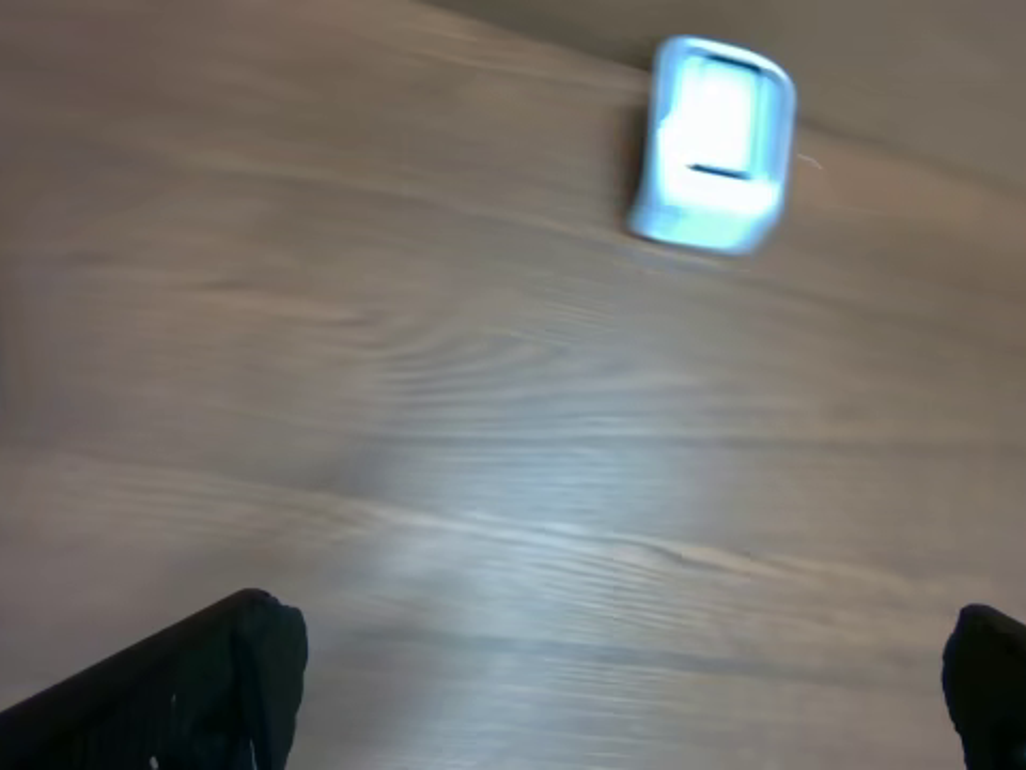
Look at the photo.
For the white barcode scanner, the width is 0.105 m.
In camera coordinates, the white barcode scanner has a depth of 0.484 m.
